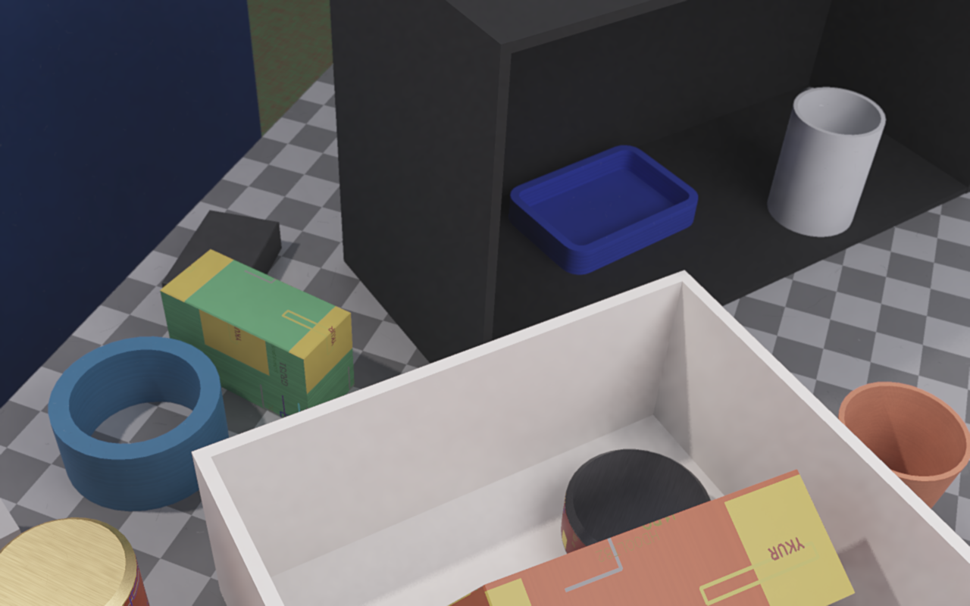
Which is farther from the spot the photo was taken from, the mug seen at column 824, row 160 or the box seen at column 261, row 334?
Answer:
the mug
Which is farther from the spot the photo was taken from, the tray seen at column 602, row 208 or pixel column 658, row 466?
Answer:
the tray seen at column 602, row 208
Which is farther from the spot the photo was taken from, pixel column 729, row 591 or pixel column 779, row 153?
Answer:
pixel column 779, row 153
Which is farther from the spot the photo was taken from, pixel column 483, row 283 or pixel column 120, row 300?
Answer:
pixel column 120, row 300
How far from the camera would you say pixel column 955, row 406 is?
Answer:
approx. 0.76 m
